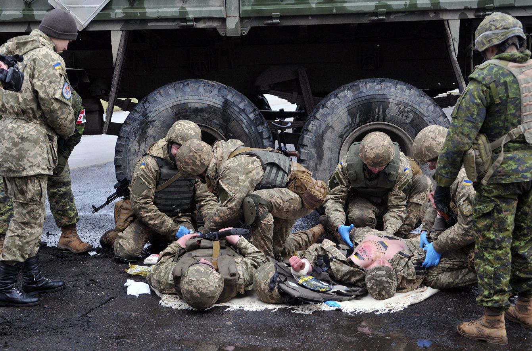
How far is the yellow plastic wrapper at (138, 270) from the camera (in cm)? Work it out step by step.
Edges: (125, 268), (149, 271)
Actual span ≈ 18.9 cm
Apparent span = √((149 - 125)² + (271 - 268)²) = 24 px
Focal length ≈ 570 px
Distance from the camera = focal length · actual span / apparent span = 570 · 18.9 / 24 = 448.9 cm
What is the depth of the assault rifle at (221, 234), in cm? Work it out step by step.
Edges: (200, 238), (248, 229)
Actual span ≈ 34.9 cm
Apparent span = √((248 - 200)² + (238 - 229)²) = 49 px
Distance from the camera = focal length · actual span / apparent span = 570 · 34.9 / 49 = 406.0 cm
